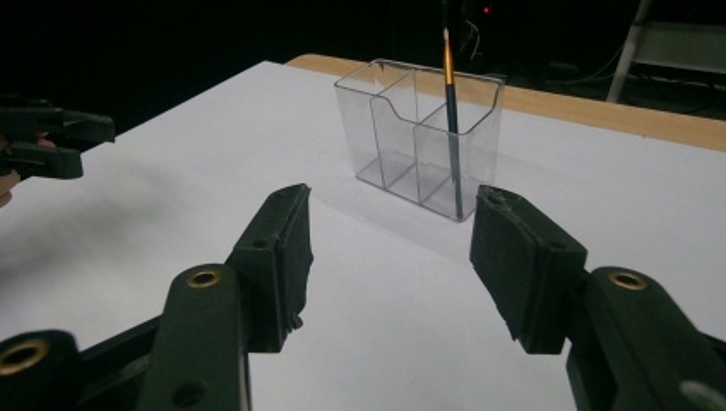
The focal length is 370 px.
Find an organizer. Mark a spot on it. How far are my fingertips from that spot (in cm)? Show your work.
Where the fingertips would meet: at (391, 234), depth ~ 11.2 cm
Organizer: at (406, 151), depth ~ 30.2 cm
Forward = object depth - fingertip depth = 30.2 - 11.2 = 19.0 cm
Right of the fingertips ~ 2.8 cm
Down from the fingertips ~ -5.3 cm
Straight-line distance = sqrt(forward**2 + right**2 + down**2) = sqrt(19.0**2 + 2.8**2 + (-5.3)**2) = 19.9 cm
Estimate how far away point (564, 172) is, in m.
0.340
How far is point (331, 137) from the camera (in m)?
0.453
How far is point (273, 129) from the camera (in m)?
0.492
